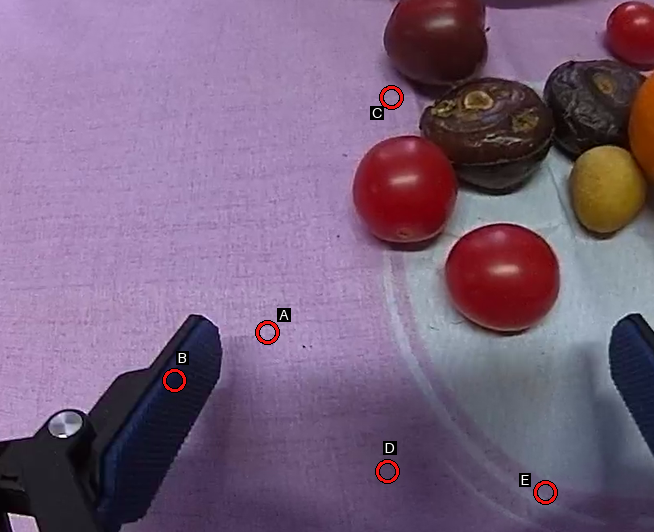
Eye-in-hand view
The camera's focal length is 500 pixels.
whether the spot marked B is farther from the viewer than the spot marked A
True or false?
false

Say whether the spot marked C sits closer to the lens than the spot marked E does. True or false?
false

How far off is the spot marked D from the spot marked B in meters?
0.057 m

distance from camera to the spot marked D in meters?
0.119 m

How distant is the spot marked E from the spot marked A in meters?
0.087 m

